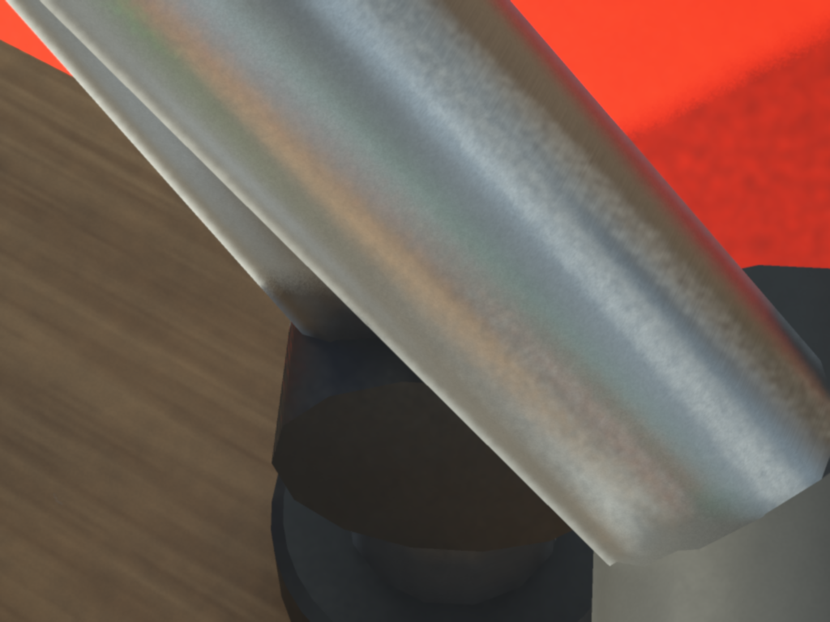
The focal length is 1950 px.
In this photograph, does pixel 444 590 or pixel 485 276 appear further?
pixel 444 590

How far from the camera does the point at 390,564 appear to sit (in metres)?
0.564

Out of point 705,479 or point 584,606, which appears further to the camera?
point 584,606

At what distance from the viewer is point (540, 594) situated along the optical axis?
1.882ft

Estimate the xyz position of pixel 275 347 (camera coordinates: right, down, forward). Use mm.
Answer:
(-48, 13, 664)

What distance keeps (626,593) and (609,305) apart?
73mm

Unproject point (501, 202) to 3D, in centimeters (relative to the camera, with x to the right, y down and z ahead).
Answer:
(1.6, -2.0, 36.3)

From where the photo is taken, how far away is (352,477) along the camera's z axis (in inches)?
18.99

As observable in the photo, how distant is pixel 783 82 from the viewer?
167.9 cm

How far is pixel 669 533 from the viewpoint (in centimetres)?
40.4

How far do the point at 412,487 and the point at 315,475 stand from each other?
0.079 feet

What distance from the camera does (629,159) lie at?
386 mm

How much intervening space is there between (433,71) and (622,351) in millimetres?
70

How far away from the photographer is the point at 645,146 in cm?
164.2

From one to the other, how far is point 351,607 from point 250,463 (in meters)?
0.084

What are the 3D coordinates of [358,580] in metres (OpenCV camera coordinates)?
(-0.017, 0.080, 0.577)

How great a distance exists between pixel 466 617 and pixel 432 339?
0.680 ft

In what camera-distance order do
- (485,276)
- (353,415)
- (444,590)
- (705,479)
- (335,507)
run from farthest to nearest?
(444,590)
(335,507)
(353,415)
(705,479)
(485,276)

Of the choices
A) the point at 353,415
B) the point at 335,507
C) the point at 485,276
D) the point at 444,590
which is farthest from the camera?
the point at 444,590

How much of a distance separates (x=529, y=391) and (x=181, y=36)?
10.0 cm

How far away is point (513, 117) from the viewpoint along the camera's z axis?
36.2 centimetres

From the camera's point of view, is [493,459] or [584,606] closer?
[493,459]

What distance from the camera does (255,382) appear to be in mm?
656
